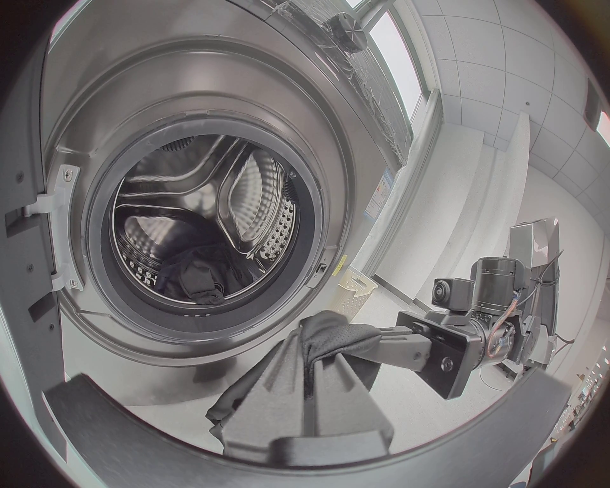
[request] The spot at (343, 100) closer than 40 cm to the lens? Write 1 for yes and 0 for no.
[reply] 1
[request] I want to know how far the spot at (313, 159) is from the camera. Give it in centimeters.
[reply] 20.4
[request] What's nearer the camera in this picture, the spot at (401, 381) or the spot at (398, 221)?
[reply] spot at (401, 381)
